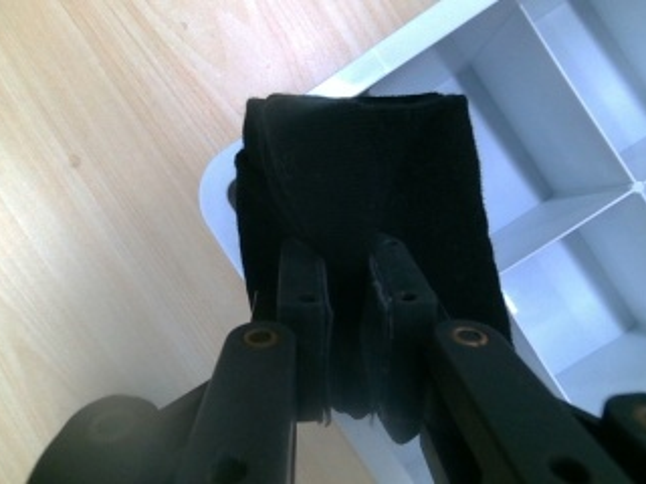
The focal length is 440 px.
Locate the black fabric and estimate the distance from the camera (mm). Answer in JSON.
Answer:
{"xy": [360, 172], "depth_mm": 100}

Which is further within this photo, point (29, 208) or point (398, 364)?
point (29, 208)

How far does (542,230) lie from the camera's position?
171mm

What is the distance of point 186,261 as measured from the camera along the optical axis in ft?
0.697

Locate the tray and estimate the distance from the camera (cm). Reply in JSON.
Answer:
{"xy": [398, 51], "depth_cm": 12.7}

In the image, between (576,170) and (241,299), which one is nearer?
(576,170)

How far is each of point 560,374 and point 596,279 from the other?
0.047 metres

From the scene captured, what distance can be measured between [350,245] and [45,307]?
0.190 m

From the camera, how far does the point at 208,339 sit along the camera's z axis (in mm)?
215

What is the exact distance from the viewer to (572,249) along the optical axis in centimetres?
20.9

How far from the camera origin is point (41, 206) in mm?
211

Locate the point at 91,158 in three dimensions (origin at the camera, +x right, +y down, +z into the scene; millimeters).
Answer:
(-114, -41, 210)

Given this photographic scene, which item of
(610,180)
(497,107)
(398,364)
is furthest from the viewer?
(497,107)

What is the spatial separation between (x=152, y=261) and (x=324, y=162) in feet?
0.476

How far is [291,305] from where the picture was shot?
2.99 inches

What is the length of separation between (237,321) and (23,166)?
13.2 cm

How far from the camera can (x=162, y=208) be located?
211mm

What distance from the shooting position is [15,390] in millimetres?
217

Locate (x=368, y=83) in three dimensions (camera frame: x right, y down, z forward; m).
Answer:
(0.012, -0.044, 0.123)
